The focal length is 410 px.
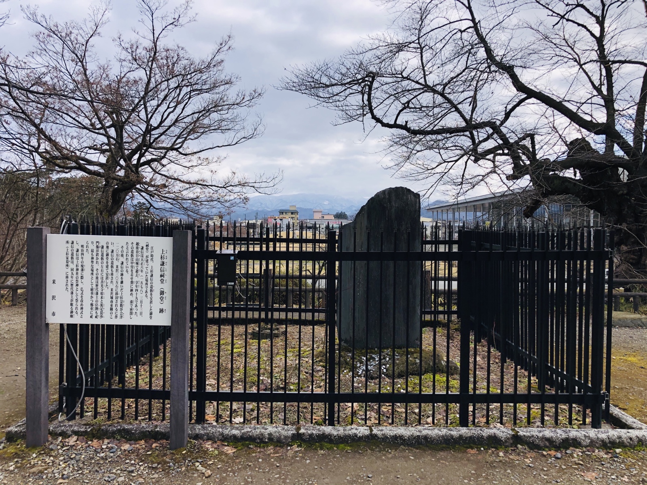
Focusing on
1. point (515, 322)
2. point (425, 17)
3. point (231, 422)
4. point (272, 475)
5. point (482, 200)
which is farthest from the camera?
point (482, 200)

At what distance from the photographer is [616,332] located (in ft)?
26.6

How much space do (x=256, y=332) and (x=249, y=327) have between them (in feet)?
1.22

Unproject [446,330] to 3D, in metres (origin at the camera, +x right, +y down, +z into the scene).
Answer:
(2.40, 1.72, 7.92)

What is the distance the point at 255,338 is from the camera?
23.9 ft

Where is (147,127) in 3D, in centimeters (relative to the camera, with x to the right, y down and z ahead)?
(-496, -324, 1143)

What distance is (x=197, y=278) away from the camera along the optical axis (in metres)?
3.71

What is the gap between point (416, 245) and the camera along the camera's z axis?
235 inches

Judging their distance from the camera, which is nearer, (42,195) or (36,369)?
(36,369)

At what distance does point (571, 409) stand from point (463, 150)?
26.7 feet

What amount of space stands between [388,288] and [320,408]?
2.14 meters

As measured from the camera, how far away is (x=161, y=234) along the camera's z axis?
430 centimetres

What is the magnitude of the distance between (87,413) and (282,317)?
470 cm

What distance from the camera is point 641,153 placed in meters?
10.4

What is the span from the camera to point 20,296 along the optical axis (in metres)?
12.1

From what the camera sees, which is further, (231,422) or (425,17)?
(425,17)

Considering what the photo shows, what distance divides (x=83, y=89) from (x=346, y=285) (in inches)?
321

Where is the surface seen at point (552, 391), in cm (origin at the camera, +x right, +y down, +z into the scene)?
(265, 173, 468)

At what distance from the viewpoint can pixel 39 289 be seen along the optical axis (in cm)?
346

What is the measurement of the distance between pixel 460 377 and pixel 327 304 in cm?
142

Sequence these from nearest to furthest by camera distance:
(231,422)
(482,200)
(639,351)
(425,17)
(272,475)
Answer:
(272,475), (231,422), (639,351), (425,17), (482,200)

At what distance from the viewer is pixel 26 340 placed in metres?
3.37

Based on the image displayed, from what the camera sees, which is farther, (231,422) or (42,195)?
(42,195)
